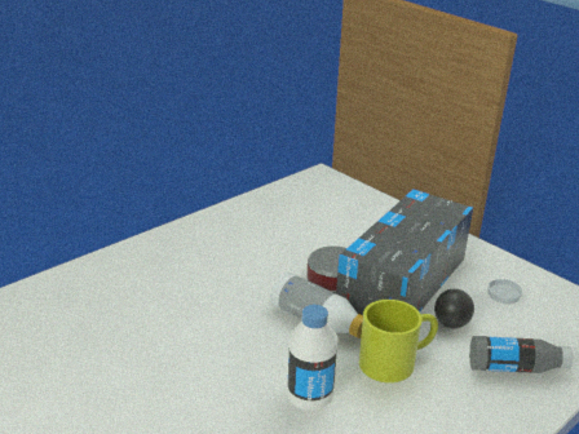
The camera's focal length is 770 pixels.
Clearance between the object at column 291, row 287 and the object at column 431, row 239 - 0.010 meters
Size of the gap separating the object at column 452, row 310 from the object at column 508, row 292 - 0.071 meters
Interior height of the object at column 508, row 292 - 0.009 meters
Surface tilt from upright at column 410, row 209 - 90°
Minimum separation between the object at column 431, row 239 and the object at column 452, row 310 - 0.022 meters
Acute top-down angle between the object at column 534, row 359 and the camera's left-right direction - 3°
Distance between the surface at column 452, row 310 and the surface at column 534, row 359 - 0.131 meters
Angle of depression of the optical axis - 29°
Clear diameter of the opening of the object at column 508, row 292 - 0.050 meters
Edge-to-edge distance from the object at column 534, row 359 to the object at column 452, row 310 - 0.041 meters
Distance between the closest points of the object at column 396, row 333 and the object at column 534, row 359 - 0.048 meters
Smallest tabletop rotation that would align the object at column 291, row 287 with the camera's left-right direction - 39°
